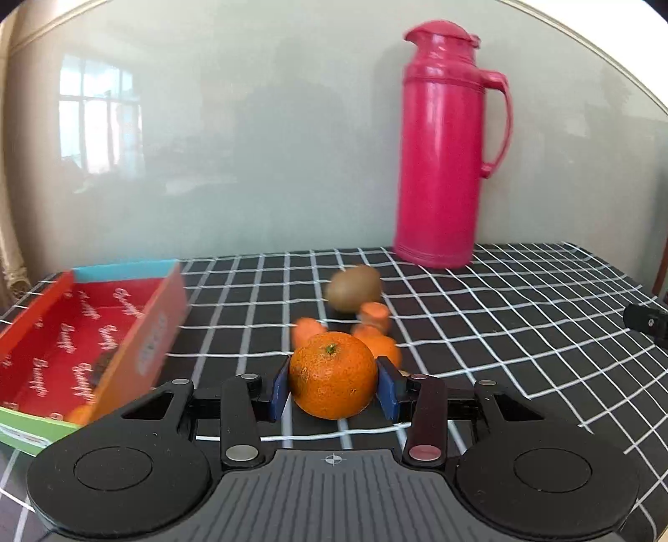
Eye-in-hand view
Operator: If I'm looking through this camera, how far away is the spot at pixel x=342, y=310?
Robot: 325 millimeters
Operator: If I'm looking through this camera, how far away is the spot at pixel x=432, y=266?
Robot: 449 millimeters
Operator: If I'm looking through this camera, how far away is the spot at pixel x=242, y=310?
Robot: 342 millimeters
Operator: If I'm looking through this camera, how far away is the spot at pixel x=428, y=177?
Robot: 408 millimeters
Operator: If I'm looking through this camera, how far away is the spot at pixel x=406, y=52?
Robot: 405 millimeters
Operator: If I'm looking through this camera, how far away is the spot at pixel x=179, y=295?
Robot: 313 millimeters
